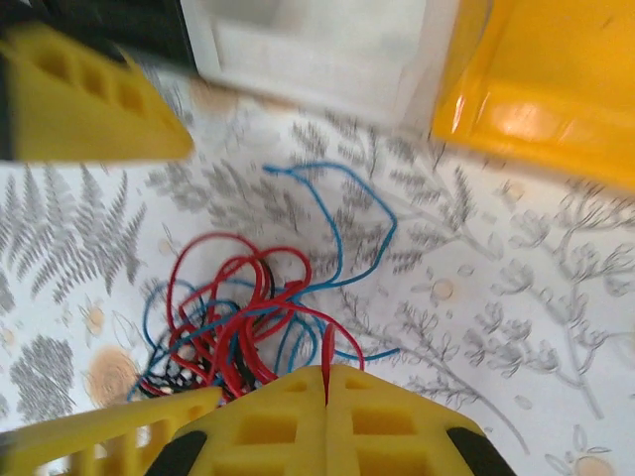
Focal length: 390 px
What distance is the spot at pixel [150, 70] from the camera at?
Estimated at 246mm.
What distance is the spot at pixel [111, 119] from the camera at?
Estimated at 127mm.
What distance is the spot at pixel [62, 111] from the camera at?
Estimated at 119mm.
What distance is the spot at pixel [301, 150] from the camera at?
Estimated at 209mm.
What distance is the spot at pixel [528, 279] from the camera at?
Estimated at 171mm.
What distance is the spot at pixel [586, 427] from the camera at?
Estimated at 160mm.
